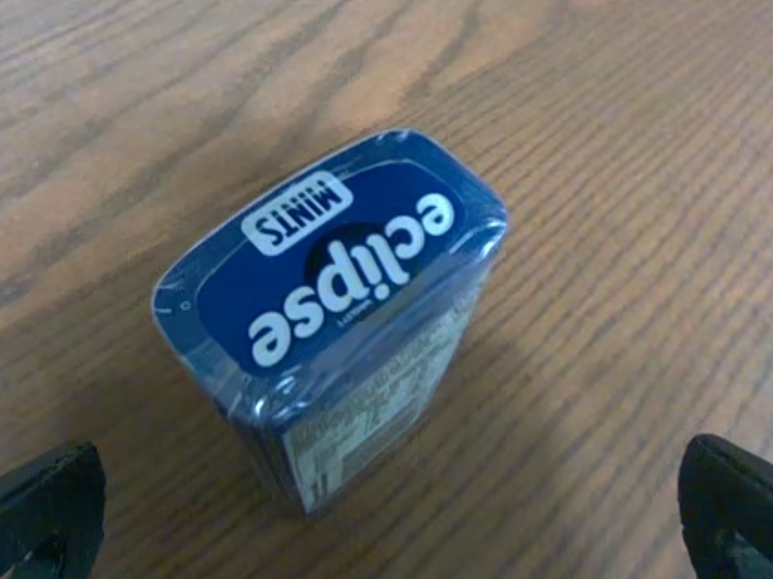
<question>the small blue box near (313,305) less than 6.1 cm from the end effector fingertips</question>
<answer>yes</answer>
